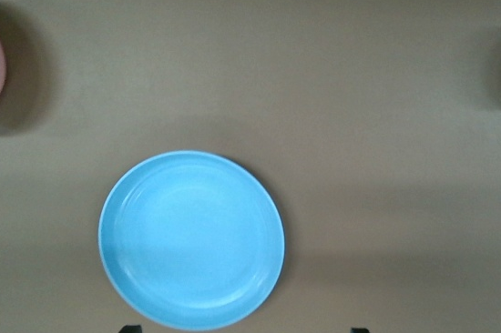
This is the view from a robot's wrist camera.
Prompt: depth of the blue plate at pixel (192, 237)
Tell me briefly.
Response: Along the camera's viewing axis, the blue plate at pixel (192, 237) is 39.2 centimeters out.

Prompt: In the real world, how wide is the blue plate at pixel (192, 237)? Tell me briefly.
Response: The blue plate at pixel (192, 237) measures 19.9 centimeters across.

